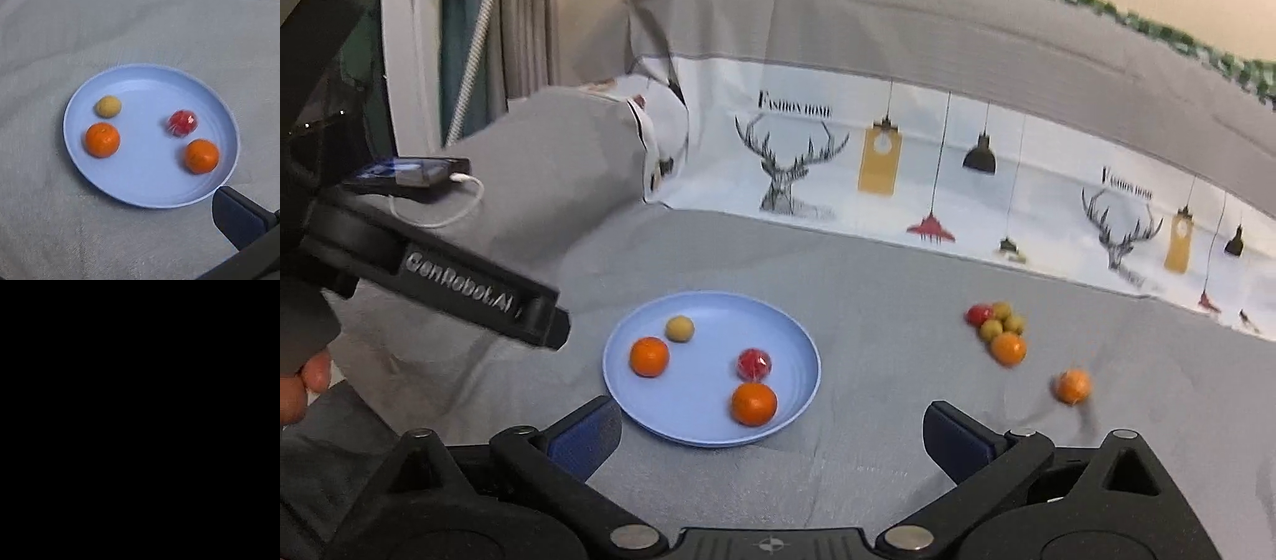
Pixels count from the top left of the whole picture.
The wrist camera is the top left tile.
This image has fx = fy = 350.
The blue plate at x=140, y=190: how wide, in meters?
roughly 0.198 meters

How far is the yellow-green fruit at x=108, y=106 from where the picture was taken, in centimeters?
Approximately 40.3 centimeters.

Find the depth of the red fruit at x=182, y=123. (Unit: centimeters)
Close to 38.6 centimeters.

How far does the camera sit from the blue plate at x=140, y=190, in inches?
The camera is 13.7 inches from the blue plate at x=140, y=190.

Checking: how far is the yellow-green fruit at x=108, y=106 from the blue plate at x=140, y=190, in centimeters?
Close to 10.7 centimeters.

